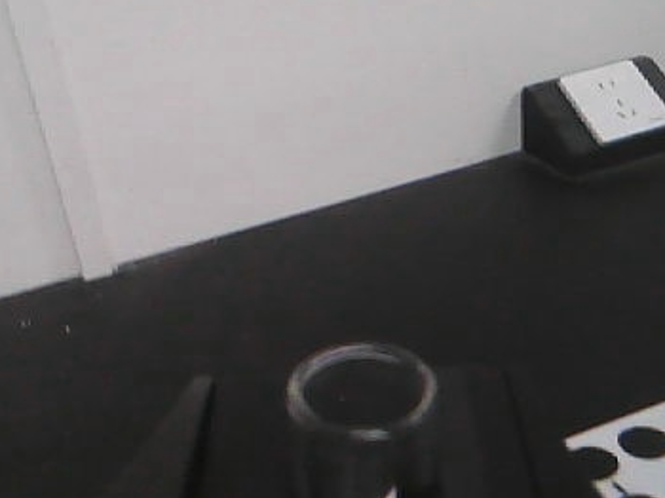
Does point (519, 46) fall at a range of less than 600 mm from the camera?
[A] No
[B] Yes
A
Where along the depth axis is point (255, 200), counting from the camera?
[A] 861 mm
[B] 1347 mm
A
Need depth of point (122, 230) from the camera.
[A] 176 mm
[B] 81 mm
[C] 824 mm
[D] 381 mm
C
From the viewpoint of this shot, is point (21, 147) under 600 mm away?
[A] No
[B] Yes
A
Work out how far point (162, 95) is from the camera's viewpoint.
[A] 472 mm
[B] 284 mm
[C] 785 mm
C
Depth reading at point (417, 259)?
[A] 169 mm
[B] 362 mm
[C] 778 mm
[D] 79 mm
C
